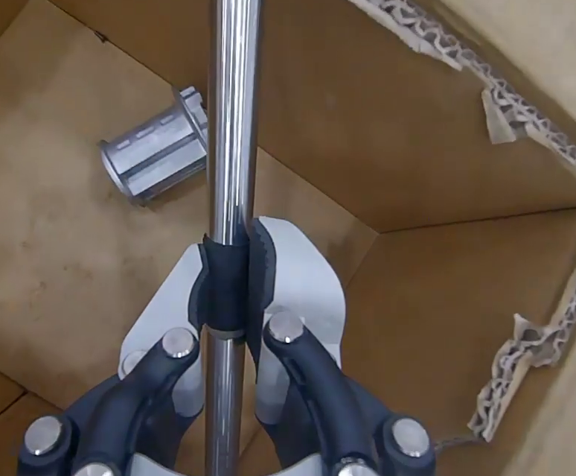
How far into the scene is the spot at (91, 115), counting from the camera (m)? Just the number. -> 0.222
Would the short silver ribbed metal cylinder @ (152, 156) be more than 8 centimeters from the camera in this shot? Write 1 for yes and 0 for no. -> 1
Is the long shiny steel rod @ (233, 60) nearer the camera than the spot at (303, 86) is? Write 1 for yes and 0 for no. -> 1
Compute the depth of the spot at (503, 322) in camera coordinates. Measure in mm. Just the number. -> 141
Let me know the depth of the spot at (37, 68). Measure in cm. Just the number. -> 21.2
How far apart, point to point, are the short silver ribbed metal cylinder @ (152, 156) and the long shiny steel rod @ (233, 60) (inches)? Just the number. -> 4.9
